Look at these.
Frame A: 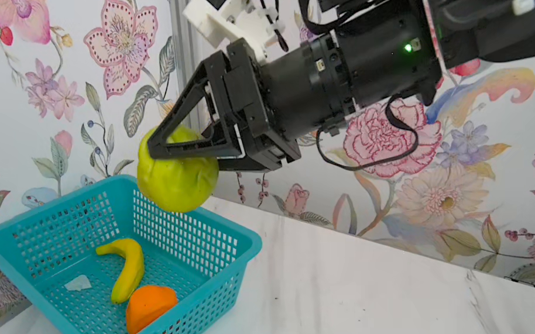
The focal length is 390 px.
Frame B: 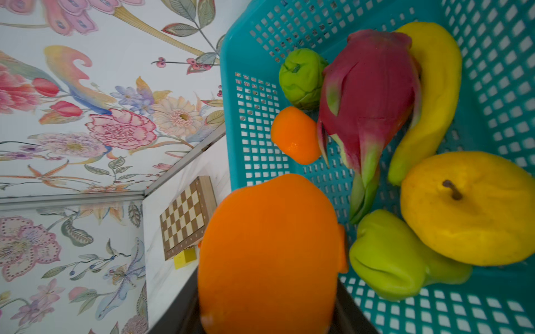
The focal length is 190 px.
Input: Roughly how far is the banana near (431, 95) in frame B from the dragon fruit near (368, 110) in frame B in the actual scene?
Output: 5.8 centimetres
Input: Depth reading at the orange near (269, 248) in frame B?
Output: 6.9 centimetres
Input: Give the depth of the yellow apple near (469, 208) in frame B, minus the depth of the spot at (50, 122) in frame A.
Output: -49.8 centimetres
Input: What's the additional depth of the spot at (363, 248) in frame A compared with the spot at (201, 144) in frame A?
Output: 39.4 centimetres
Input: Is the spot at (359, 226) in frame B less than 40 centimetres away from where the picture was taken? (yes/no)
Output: yes
